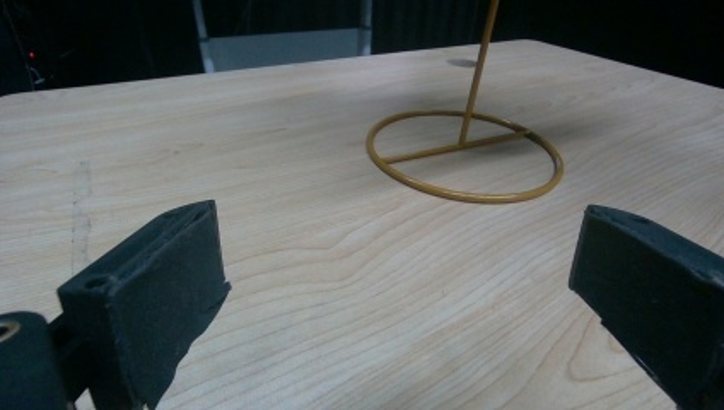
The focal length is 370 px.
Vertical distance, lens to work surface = 0.141 m
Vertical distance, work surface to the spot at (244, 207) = 0.000 m
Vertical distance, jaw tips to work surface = 0.069 m
